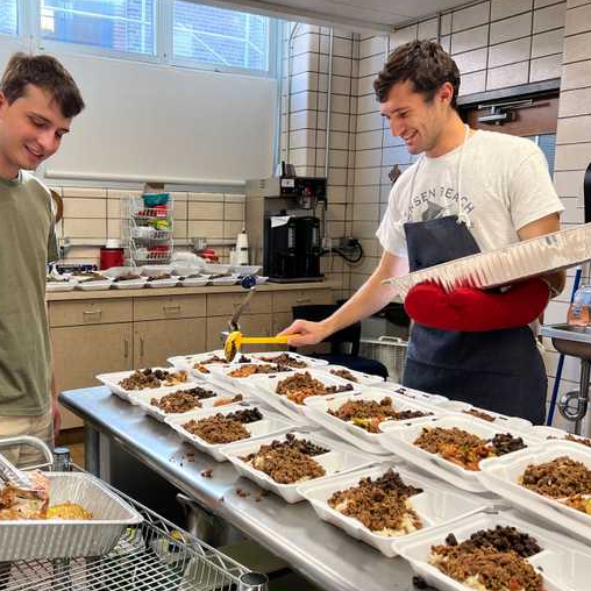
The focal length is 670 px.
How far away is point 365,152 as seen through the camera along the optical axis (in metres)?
5.46

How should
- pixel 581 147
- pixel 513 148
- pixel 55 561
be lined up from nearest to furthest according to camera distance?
pixel 55 561
pixel 513 148
pixel 581 147

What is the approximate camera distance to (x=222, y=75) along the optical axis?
17.2 feet

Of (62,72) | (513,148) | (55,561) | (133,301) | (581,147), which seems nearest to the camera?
(55,561)

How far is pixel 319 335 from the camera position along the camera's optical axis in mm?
2062

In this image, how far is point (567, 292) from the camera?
3644 mm

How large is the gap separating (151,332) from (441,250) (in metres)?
2.75

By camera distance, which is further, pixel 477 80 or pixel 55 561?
pixel 477 80

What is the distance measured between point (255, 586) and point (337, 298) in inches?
183

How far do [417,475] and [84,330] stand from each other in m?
3.12

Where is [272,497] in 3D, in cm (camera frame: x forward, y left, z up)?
(132, 4, -40)

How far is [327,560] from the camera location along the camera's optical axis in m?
1.08

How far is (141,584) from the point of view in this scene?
1027 millimetres

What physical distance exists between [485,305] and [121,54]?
4051 millimetres

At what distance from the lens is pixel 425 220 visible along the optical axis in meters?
2.04

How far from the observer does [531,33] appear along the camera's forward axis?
4.04 m

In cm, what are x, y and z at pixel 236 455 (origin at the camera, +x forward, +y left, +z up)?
(146, 13, -35)

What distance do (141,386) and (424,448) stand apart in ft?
3.02

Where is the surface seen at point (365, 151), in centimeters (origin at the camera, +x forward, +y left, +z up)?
(546, -57, 116)

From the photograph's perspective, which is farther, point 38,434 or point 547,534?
point 38,434

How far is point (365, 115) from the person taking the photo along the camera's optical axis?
5.43m

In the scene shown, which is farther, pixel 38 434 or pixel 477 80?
pixel 477 80

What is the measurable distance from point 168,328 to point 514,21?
113 inches
